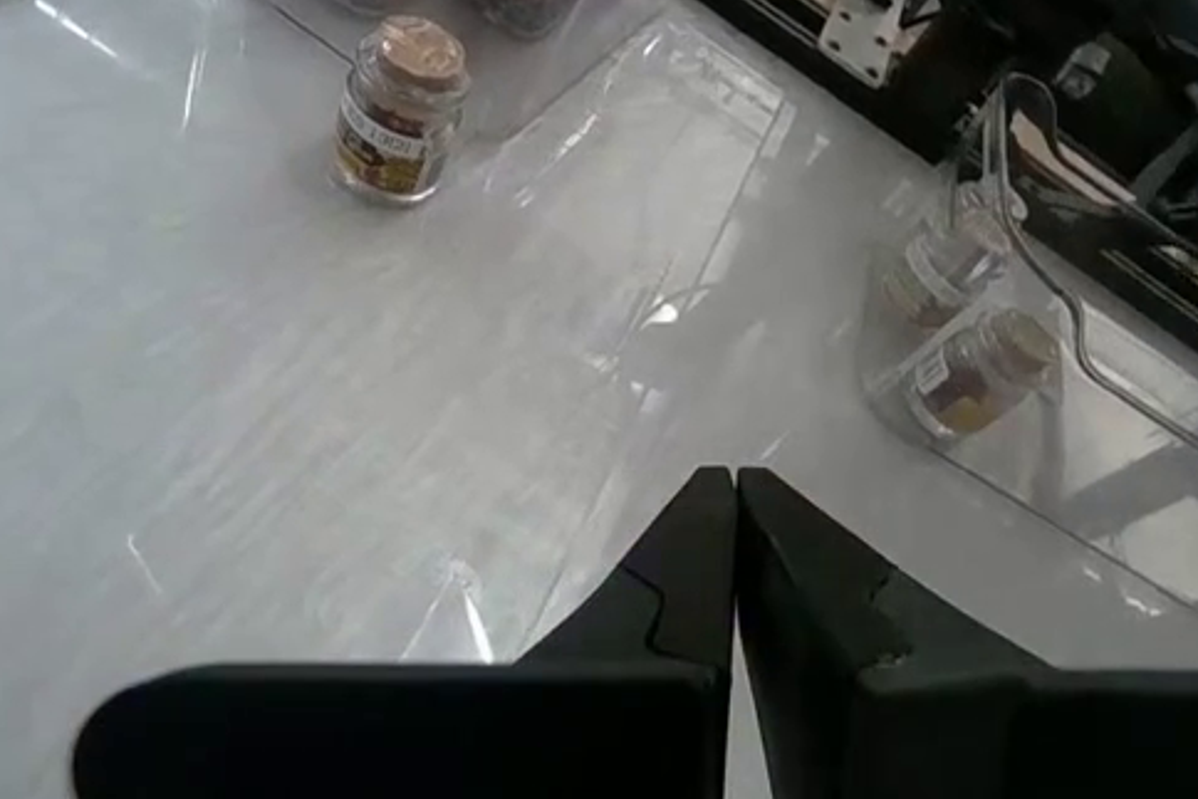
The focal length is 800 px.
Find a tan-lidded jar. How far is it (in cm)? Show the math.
Location: (399, 117)
Opposite edges: (379, 201), (424, 21)
Apparent size = √((424 − 379)² + (201 − 21)²) = 186 px
Actual size ≈ 6.7 cm
Distance from the camera = focal length × actual size ÷ apparent size = 800 × 6.7 ÷ 186 = 28.8 cm
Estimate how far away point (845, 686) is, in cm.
6.0
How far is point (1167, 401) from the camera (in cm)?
50.5
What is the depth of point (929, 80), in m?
0.511
